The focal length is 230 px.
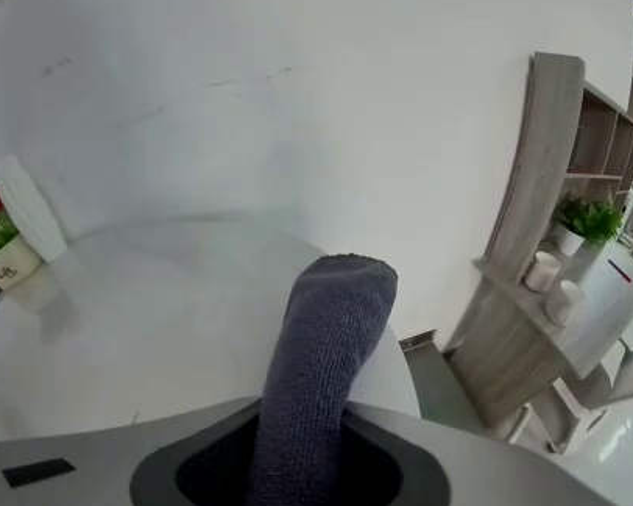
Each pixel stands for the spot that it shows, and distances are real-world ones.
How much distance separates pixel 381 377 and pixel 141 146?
1.518 feet

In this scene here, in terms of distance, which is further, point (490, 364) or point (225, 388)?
point (490, 364)

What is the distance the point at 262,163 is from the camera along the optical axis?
0.402 m

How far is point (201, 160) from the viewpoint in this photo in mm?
369

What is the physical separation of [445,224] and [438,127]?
24.5cm

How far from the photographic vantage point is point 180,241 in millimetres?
294

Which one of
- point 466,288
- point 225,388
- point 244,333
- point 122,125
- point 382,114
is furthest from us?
point 466,288

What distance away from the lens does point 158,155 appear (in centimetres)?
34.1

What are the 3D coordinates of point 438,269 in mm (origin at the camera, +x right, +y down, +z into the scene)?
(368, 42, 677)

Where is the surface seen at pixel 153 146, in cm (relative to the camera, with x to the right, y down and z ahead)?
(-26.5, -18.7, 33.1)

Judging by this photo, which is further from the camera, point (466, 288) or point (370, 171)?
point (466, 288)

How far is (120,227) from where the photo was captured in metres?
0.367

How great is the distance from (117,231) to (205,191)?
182mm

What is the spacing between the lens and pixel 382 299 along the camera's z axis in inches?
4.40

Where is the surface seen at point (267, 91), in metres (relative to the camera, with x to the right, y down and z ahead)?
(-0.073, -0.260, 0.343)

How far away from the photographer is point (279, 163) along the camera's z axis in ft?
1.347

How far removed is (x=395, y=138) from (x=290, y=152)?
0.203 metres

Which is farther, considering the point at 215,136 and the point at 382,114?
the point at 382,114

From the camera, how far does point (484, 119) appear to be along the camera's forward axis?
0.451 meters

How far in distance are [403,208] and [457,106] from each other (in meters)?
0.247

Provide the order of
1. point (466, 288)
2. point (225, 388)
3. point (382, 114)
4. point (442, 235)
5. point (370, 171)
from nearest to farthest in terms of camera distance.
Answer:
point (225, 388), point (382, 114), point (370, 171), point (442, 235), point (466, 288)

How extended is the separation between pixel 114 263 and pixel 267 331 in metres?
0.269

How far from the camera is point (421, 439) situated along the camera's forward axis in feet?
0.191
